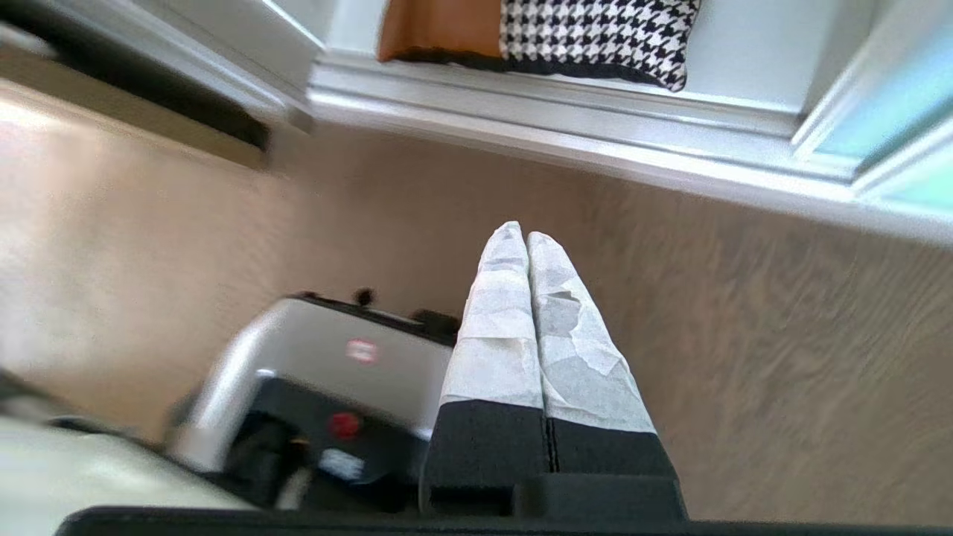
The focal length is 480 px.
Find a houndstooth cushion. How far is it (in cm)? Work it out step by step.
Location: (577, 38)
Edges: (499, 45), (686, 45)
Size in the image = 686 - 499 = 187 px
Real size ≈ 22.5 cm
Distance = focal length · real size / size in the image = 480 · 22.5 / 187 = 57.8 cm
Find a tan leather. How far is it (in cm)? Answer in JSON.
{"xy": [448, 24], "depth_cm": 63.3}
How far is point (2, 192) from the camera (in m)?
1.21
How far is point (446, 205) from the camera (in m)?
0.81
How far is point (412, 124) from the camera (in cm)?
78.3
